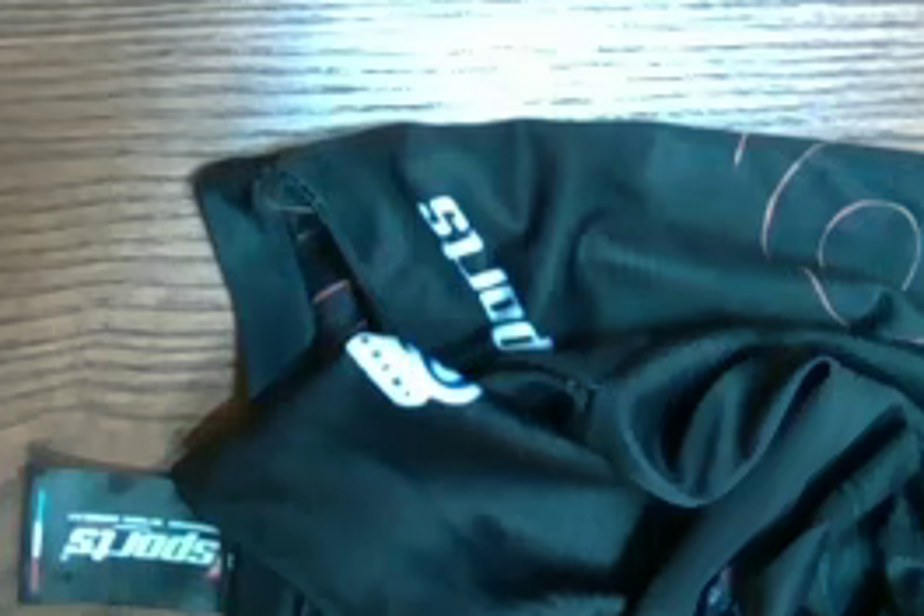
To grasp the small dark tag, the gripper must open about 1.1 inches.
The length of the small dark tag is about 1.6 inches.
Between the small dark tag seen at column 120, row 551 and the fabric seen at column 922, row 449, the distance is 7.1 inches.
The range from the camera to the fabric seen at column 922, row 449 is 10.2 inches.
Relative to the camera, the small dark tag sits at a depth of 9.7 inches.
